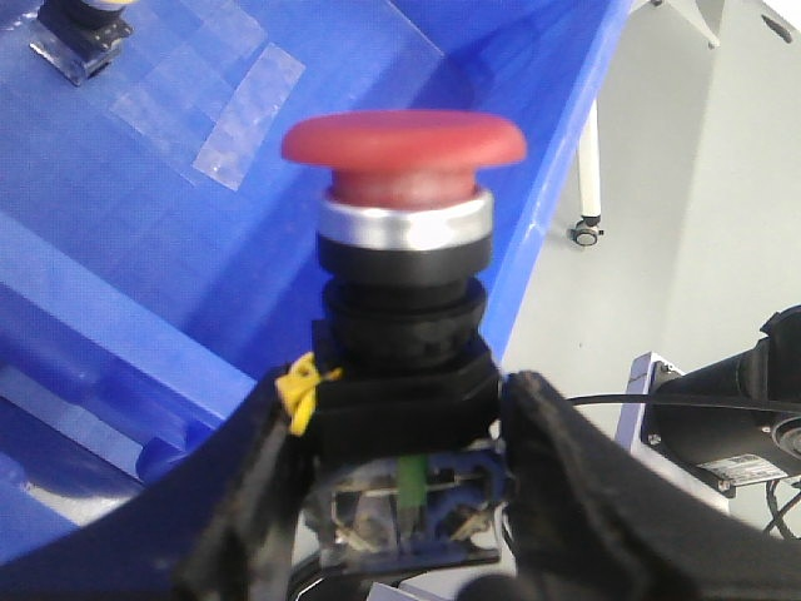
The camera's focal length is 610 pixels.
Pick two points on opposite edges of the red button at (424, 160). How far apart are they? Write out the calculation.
Physical size ≈ 3.8 cm
Opposite edges: (293, 160), (517, 160)
Size in pixels = 517 - 293 = 224 px
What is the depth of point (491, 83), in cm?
52.0
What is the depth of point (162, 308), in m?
0.338
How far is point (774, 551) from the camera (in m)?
0.064
